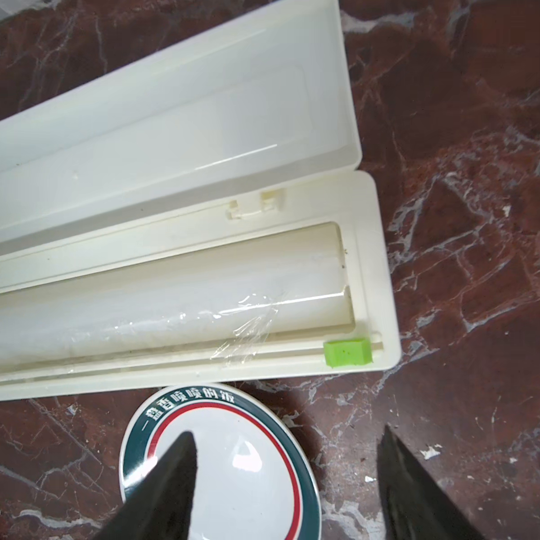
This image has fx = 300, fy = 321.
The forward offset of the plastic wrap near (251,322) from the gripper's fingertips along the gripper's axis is 7.6 cm.
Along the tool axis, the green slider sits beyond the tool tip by 5.2 cm.
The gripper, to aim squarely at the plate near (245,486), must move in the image down.
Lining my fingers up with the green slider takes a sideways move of 2.9 cm right.
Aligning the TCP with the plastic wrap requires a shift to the left.
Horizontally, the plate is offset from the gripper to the left.
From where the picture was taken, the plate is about 25.8 cm away.
